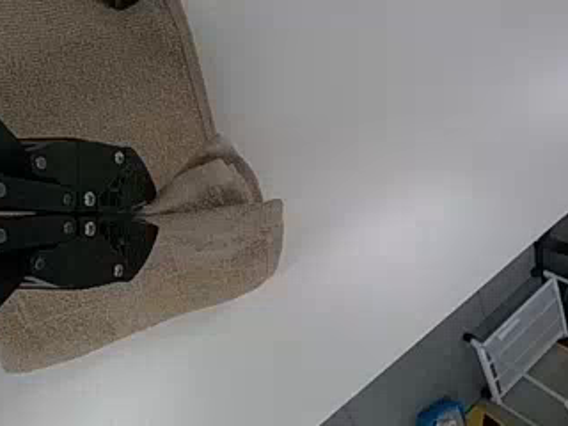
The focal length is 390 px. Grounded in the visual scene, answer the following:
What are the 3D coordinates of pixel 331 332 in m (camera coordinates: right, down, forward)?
(0.049, 0.125, 0.402)

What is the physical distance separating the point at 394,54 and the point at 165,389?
37.5 cm

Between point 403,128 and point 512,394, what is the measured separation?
201.6 centimetres

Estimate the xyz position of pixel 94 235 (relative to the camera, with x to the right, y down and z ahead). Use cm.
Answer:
(-7.4, 0.9, 15.0)

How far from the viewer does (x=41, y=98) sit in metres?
0.25

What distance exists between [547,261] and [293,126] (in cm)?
207.2

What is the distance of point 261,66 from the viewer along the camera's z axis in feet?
1.05

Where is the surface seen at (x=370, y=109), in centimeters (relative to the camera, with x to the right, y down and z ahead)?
(8.3, -10.0, 37.1)

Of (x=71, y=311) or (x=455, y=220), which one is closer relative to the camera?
(x=71, y=311)

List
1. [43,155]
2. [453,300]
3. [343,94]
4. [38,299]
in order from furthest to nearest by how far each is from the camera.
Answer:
[453,300], [343,94], [38,299], [43,155]

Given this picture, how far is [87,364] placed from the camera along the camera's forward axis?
0.31 metres

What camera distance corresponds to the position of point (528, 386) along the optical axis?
1856 millimetres

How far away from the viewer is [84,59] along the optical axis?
251 millimetres

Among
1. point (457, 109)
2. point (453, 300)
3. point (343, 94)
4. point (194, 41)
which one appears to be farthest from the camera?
point (453, 300)

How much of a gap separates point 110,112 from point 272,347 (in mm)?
253

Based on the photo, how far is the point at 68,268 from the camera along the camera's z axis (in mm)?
139

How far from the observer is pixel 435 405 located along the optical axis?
5.787ft

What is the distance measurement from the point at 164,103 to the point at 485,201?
1.264 ft

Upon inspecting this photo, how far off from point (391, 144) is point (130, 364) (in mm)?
314

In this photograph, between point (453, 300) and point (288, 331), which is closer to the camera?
point (288, 331)

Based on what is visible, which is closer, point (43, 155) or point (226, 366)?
point (43, 155)

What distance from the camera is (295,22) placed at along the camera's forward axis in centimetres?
32.3

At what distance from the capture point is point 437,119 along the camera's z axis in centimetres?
40.8
